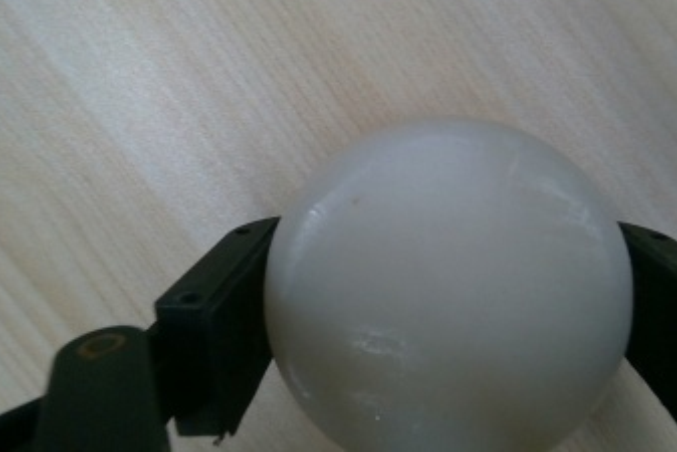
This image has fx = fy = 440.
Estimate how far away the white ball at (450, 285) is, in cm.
7.6
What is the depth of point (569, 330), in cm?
7.2
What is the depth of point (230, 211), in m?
0.106
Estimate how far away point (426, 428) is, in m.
0.073
